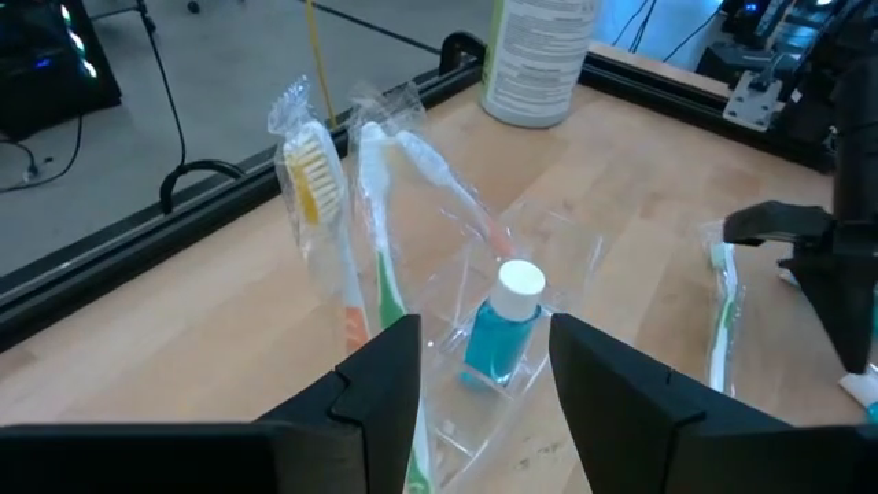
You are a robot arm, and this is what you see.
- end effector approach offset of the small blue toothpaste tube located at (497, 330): 10.0 cm
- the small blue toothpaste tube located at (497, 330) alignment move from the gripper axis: 1.7 cm right, 5.8 cm down
